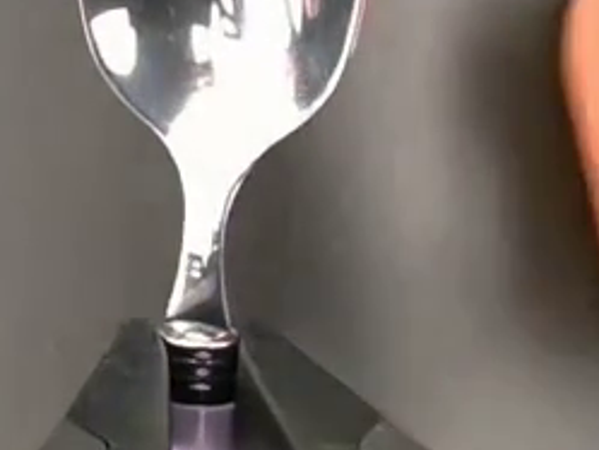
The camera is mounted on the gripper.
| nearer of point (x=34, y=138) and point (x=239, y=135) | point (x=239, y=135) |
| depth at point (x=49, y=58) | 0.199 metres |
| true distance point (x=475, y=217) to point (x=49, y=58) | 0.114 metres |
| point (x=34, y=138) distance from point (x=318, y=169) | 0.075 metres |
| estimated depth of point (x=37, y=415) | 0.203 metres |
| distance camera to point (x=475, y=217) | 0.200 metres |
